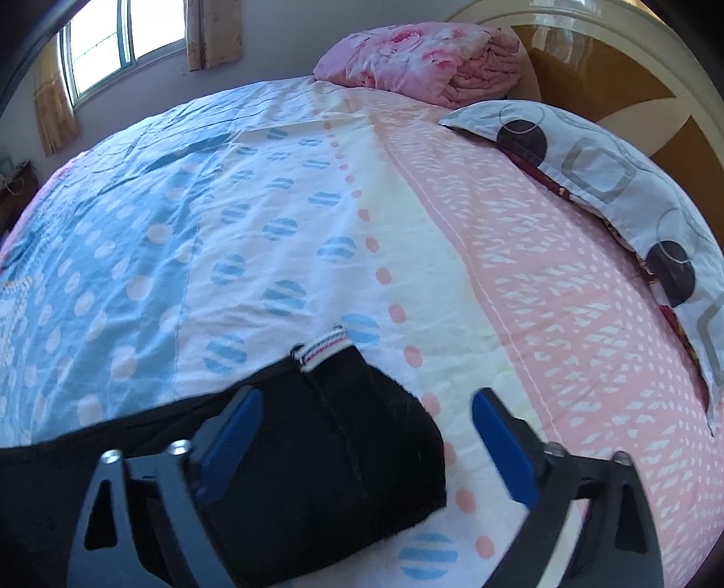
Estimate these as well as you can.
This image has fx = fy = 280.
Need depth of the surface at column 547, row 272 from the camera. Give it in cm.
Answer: Roughly 21.0 cm from the viewpoint.
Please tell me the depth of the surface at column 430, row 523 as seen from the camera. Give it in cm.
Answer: Somewhere near 11.2 cm.
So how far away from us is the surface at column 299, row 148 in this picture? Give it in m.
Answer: Estimated at 0.306 m.
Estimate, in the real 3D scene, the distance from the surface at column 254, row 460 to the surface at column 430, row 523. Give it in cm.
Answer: Around 9.8 cm.
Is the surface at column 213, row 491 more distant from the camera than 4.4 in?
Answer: No.
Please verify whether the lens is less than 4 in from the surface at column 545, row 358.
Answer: No.
